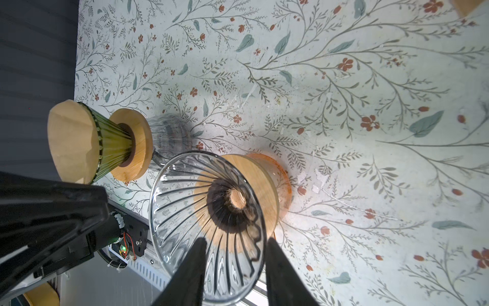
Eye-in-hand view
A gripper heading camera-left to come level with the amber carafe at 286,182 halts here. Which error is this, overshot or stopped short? overshot
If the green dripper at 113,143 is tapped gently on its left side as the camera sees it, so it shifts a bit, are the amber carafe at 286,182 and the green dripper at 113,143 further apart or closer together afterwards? closer together
